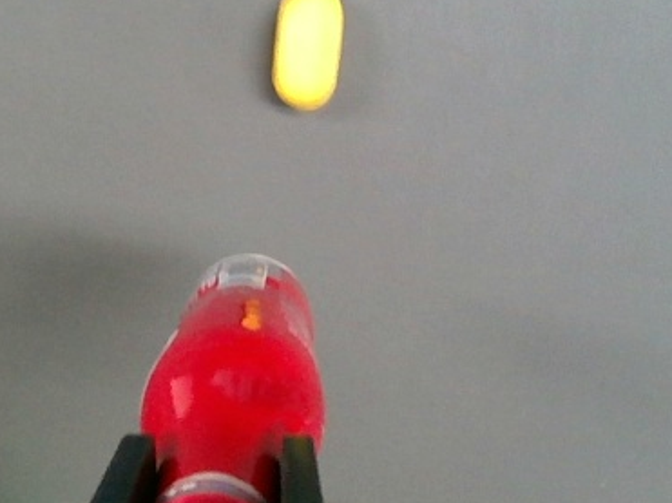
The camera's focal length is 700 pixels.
In this image, the depth of the bottle at (229, 417) is roughly 14.7 cm.
Relative to the camera, the spot at (374, 192) sits at a depth of 53.0 cm.
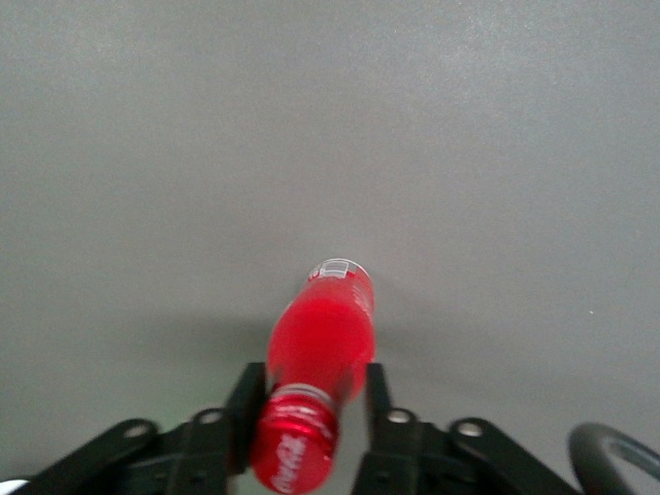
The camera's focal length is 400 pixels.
In this image, the depth of the bottle at (321, 340) is roughly 15.7 cm.
Relative to the camera, the spot at (498, 203) sits at a depth of 28.0 cm.
